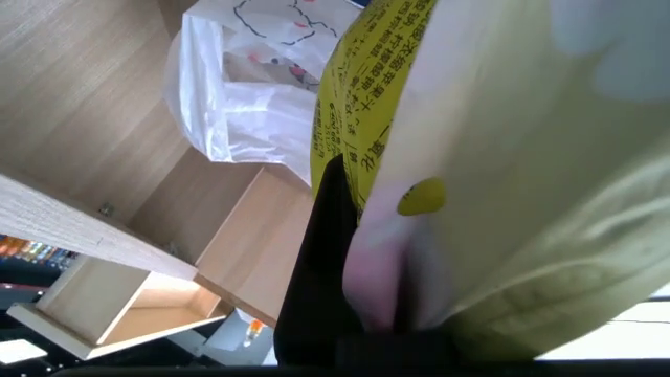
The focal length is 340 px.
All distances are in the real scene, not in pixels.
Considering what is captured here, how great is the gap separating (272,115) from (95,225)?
0.210 m

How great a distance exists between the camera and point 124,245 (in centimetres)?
30.9

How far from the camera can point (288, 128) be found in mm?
412

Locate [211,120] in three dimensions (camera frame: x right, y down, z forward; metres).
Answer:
(-0.119, -0.063, 0.334)

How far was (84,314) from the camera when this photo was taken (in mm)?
554

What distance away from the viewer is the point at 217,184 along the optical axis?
656mm

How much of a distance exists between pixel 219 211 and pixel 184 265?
0.147 m

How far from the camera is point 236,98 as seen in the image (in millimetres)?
365

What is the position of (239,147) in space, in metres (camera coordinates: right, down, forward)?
(-0.107, -0.044, 0.388)

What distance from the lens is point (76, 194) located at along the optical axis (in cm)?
44.4

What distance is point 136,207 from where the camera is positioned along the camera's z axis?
602mm

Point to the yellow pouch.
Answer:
[523,157]

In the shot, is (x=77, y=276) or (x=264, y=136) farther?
(x=77, y=276)

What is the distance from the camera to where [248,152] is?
1.334 feet

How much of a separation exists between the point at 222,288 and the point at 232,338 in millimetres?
1614

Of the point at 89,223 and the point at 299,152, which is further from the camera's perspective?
the point at 299,152

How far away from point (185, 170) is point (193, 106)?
1.178 feet

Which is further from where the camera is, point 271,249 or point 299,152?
point 271,249
